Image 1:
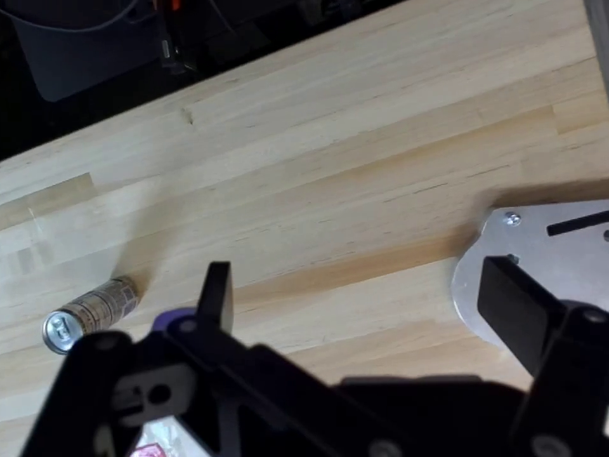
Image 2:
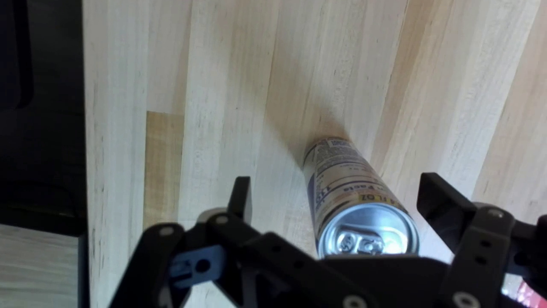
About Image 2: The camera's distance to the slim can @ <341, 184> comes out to 18 centimetres.
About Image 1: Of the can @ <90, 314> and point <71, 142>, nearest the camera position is the can @ <90, 314>.
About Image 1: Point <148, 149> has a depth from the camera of 58 centimetres.
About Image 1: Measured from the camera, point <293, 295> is 59 centimetres away.
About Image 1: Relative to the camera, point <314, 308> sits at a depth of 59 centimetres.
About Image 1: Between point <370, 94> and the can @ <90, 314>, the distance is 41 centimetres.
